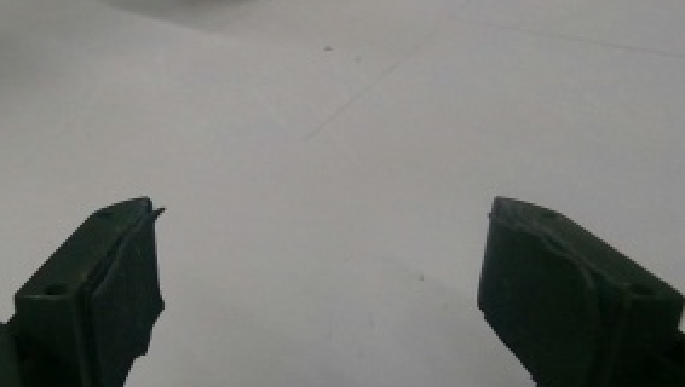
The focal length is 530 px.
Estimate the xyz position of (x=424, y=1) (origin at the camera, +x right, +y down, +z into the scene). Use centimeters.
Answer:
(4.7, -11.3, 32.3)

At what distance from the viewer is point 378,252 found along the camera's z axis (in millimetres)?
173

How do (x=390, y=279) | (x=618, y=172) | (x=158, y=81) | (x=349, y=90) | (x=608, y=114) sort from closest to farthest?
1. (x=390, y=279)
2. (x=618, y=172)
3. (x=608, y=114)
4. (x=349, y=90)
5. (x=158, y=81)

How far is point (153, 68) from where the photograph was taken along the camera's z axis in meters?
0.283

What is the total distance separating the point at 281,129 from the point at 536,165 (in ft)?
0.333

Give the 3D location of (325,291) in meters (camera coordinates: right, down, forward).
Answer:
(-0.006, 0.030, 0.161)

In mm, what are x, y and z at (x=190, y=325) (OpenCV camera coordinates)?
(-46, 40, 153)

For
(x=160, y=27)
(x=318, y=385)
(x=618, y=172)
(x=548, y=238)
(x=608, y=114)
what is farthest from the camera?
(x=160, y=27)

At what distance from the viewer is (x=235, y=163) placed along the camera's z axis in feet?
0.698

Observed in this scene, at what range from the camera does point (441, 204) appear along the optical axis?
0.189 metres

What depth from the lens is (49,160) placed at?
222 mm

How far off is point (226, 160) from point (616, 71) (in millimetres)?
174

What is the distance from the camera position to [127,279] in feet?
0.257

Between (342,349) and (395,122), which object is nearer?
(342,349)

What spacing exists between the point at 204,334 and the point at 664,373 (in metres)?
0.115

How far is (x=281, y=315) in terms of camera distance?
15.5 cm

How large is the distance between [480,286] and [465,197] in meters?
0.089

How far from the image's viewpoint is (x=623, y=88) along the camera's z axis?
0.237m

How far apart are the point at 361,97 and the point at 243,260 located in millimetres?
106

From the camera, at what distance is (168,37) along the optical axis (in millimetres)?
312

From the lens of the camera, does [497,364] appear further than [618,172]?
No

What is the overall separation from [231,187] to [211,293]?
52 millimetres

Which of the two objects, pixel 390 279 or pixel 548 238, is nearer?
pixel 548 238
